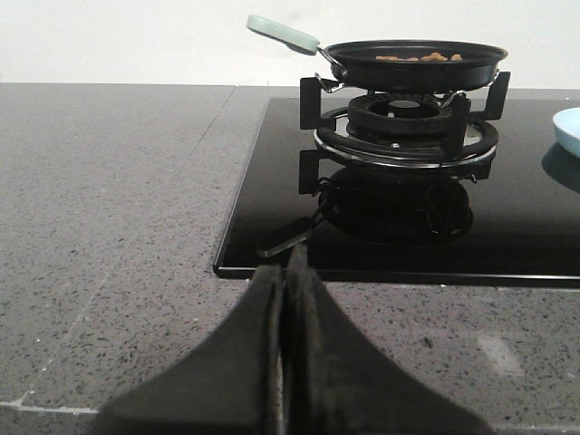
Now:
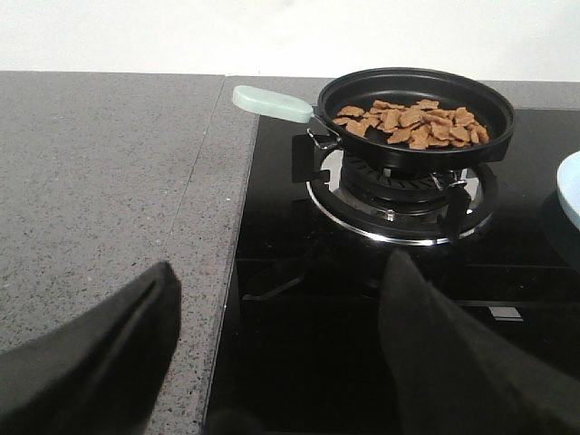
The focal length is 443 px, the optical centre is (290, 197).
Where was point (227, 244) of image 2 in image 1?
[237, 172]
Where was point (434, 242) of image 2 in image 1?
[439, 165]
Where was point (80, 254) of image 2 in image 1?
[95, 177]
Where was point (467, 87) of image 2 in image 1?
[460, 49]
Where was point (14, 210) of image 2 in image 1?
[33, 153]
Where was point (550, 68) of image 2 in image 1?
[538, 76]
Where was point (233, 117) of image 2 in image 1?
[243, 106]
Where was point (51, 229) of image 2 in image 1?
[68, 163]
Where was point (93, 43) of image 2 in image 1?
[116, 55]
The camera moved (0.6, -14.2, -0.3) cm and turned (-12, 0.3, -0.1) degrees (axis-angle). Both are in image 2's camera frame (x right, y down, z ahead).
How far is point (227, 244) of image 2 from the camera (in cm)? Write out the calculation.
Match in image 1: (237, 172)
Lens distortion: small
Corrected for the turn = (237, 172) rotated by (12, -0.3, 0.1) degrees = (233, 76)
Shift in y = 76 - 244 = -168 px
Pixels from centre = 76 - 197 = -121 px
Depth = (focal length * move down - pixels from centre * move ahead) / shift = (443 * (-14.2) - (-121) * (-0.3)) / (-168) = (-6290.6 - 36.3) / (-168) = -6326.9 / (-168) = 37.7 cm
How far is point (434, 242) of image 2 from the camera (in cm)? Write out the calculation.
Match in image 1: (439, 165)
Lens distortion: small
Corrected for the turn = (439, 165) rotated by (12, -0.3, 0.1) degrees = (442, 69)
Shift in y = 69 - 242 = -173 px
Pixels from centre = 69 - 197 = -128 px
Depth = (focal length * move down - pixels from centre * move ahead) / shift = (443 * (-14.2) - (-128) * (-0.3)) / (-173) = (-6290.6 - 38.4) / (-173) = -6329 / (-173) = 36.6 cm
